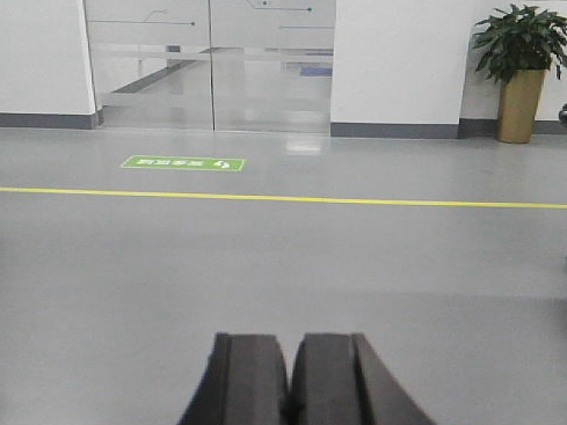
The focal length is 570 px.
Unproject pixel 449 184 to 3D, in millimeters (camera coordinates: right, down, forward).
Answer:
(938, -157, 3237)

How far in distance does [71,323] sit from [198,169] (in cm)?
176.4

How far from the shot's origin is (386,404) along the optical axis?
3.76 inches

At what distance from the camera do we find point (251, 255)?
7.711 feet

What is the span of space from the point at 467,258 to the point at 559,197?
3.390ft

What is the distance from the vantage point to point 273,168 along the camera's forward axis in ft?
11.60

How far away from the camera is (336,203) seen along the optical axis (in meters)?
2.95

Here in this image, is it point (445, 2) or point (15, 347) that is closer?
point (15, 347)

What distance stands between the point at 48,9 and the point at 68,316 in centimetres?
308.3

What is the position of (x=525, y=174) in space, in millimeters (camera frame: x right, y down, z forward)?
(1448, -228, 3428)

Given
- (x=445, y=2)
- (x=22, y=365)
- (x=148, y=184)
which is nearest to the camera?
(x=22, y=365)

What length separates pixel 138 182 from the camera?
3.25 metres

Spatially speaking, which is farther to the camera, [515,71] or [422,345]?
[515,71]

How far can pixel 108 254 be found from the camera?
235.5 centimetres

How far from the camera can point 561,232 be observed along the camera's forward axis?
2595mm

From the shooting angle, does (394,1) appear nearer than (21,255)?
No

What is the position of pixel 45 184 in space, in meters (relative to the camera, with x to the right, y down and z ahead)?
(-1.317, -0.154, 3.204)

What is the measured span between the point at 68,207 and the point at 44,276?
75.5cm

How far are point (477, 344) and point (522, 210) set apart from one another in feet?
4.36

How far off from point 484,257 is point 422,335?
0.69 m

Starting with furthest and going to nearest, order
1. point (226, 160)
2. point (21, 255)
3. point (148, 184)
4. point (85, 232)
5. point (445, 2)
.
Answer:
point (445, 2), point (226, 160), point (148, 184), point (85, 232), point (21, 255)

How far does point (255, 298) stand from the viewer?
2.02m

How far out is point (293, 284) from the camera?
6.947 ft
